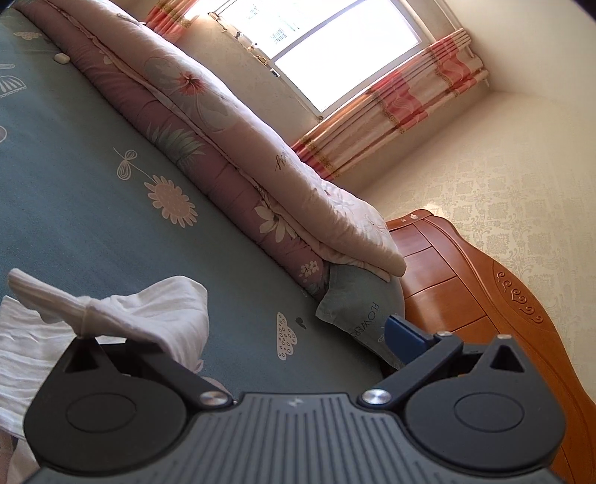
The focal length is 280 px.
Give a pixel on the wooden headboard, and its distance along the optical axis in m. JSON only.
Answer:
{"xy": [484, 298], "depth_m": 0.921}

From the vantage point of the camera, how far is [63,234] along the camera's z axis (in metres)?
0.288

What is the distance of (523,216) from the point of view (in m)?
1.072

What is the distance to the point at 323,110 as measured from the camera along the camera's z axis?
83.68 inches

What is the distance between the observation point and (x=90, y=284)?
0.296 metres

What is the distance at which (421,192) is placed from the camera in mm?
1824

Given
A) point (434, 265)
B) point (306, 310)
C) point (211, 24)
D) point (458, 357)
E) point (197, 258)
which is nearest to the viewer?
point (458, 357)

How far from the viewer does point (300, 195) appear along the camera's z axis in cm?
77.0

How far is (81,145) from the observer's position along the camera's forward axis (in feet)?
1.306

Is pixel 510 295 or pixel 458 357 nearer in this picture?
pixel 458 357

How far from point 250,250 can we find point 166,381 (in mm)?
680

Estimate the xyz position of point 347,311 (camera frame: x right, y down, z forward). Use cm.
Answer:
(15.0, 17.2, 78.0)

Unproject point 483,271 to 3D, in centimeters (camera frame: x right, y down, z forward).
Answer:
(83.3, 8.8, 102.2)

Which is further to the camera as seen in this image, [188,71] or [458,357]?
[188,71]

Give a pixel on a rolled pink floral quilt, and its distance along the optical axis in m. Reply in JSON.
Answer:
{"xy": [223, 148], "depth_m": 0.681}

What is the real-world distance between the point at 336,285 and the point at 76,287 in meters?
0.701

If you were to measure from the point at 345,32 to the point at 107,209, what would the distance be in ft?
7.835

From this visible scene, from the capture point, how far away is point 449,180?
1.683 metres

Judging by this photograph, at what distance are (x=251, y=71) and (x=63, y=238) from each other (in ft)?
6.934

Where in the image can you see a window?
(317,44)
